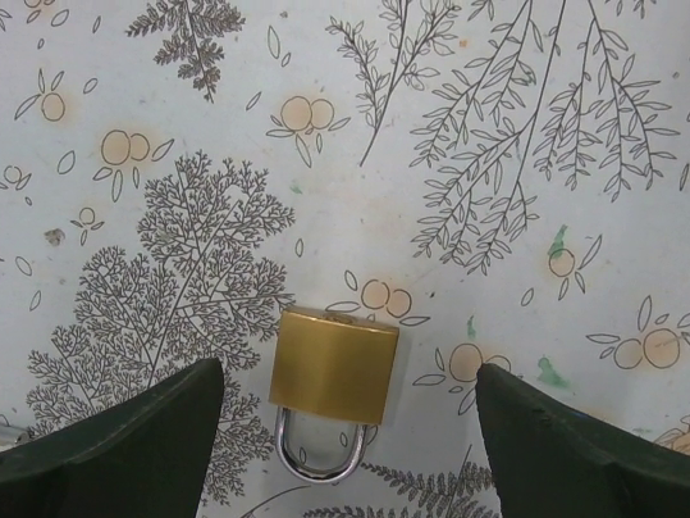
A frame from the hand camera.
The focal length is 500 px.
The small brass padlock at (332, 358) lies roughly 7 mm from the fingertips.
